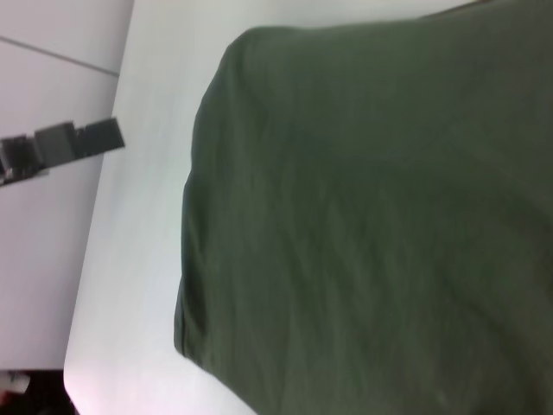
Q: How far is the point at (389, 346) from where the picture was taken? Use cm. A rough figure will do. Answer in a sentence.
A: In camera coordinates, the point at (389, 346) has a depth of 24 cm.
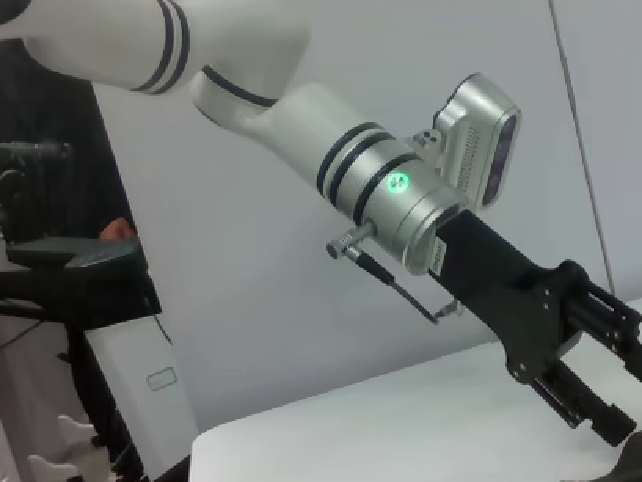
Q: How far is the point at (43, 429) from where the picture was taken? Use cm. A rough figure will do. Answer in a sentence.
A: In camera coordinates, the point at (43, 429) has a depth of 295 cm.
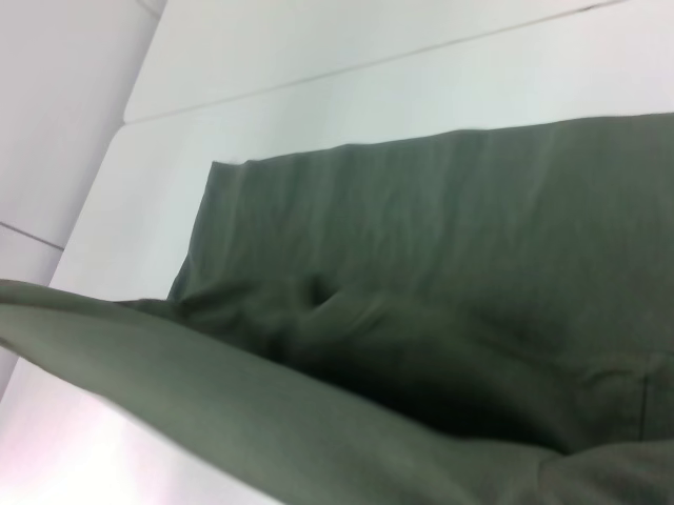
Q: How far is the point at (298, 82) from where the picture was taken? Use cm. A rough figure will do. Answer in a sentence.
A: In camera coordinates, the point at (298, 82) has a depth of 66 cm.
